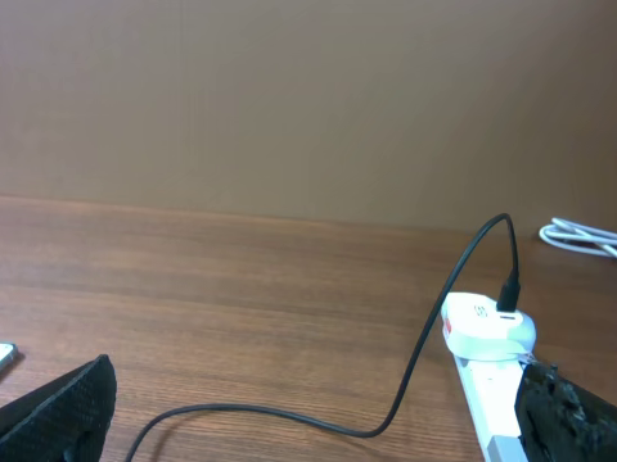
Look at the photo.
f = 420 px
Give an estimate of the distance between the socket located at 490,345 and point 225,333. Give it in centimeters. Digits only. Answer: 23.5
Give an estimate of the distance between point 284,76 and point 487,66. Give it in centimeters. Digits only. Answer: 27.0
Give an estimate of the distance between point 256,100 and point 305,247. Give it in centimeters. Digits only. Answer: 21.5
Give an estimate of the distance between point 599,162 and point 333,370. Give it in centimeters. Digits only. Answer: 50.8
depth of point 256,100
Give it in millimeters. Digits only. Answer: 581
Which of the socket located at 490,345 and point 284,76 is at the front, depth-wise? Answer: socket located at 490,345
